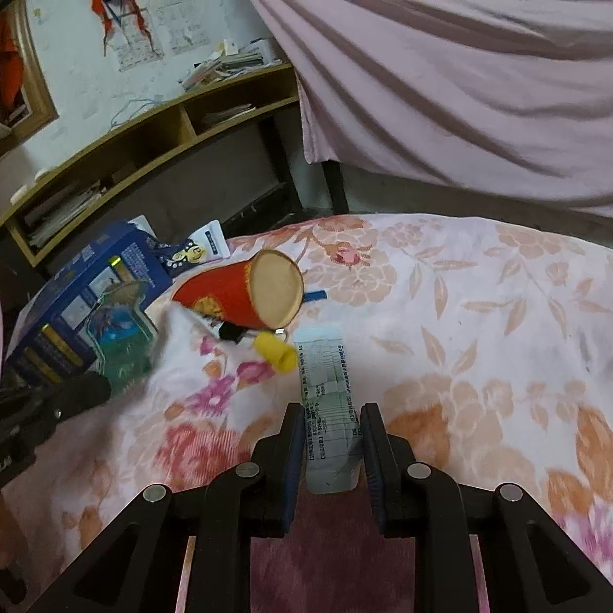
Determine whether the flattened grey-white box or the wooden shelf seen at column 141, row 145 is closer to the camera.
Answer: The flattened grey-white box
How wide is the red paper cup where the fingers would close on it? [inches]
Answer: 1.6 inches
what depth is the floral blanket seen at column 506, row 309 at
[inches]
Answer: 6.8 inches
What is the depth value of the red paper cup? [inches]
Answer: 6.9 inches
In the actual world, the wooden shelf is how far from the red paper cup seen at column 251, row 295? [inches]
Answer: 37.1 inches
